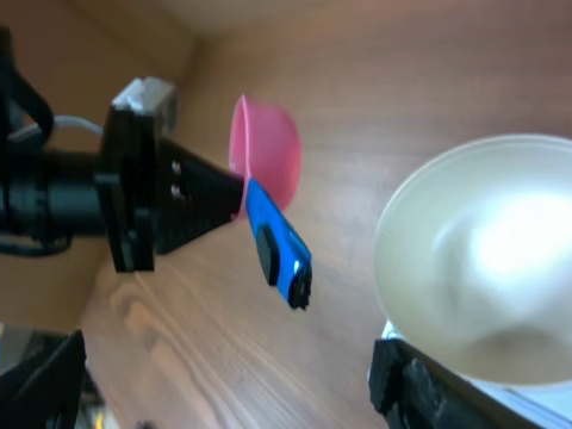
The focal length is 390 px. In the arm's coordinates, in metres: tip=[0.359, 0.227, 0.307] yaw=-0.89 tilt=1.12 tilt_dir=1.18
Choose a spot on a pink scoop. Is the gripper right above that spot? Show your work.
Pink scoop: at (266, 147)
Where the gripper would land: (525, 396)
Offset right in the picture ≈ -0.035 m
Offset up in the picture ≈ 0.114 m
Picture right, in the arm's axes = (cos(yaw), sin(yaw)) = (cos(-0.89), sin(-0.89)) = (0.629, -0.777)
Picture up, in the arm's axes = (-sin(yaw), cos(yaw)) = (0.777, 0.629)
Move = offset right × picture right + offset up × picture up = -0.035 × (0.629, -0.777) + 0.114 × (0.777, 0.629) = (0.067, 0.099) m
New position = tip + move = (0.359, 0.227) + (0.067, 0.099) = (0.426, 0.326) m
Distance to move = √(0.067² + 0.099²) = 0.120 m
Lined up (within 0.02 m)? 0.120 ≥ 0.02, so no
